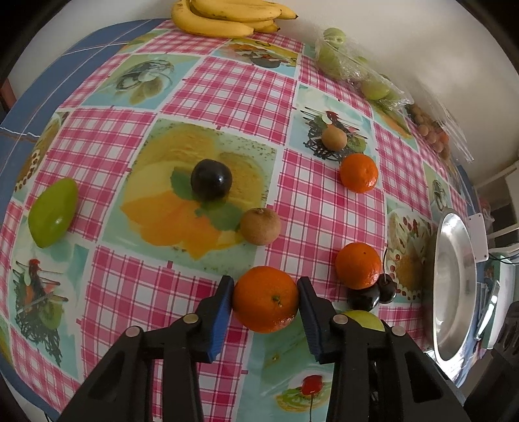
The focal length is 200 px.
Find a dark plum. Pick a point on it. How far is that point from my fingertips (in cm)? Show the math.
Where the fingertips would meet: at (262, 280), depth ≈ 13.1 cm
Dark plum: at (211, 178), depth ≈ 12.0 cm
Forward = object depth - fingertip depth = 12.0 - 13.1 = -1.1 cm
Right of the fingertips ≈ -3.2 cm
Down from the fingertips ≈ -6.7 cm
Distance = √(forward² + right² + down²) = √((-1.1)² + (-3.2)² + (-6.7)²) = 7.5 cm
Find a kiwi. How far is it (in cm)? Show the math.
Location: (260, 224)
Edge pixels: (239, 226), (281, 226)
Size in the image = 281 - 239 = 42 px
True size ≈ 2.6 cm
Depth = focal length · true size / size in the image = 200 · 2.6 / 42 = 12.4 cm
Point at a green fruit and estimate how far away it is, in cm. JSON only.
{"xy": [373, 90], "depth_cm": 22.5}
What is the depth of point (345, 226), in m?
0.167
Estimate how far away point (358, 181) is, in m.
0.155
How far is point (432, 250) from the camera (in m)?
0.175
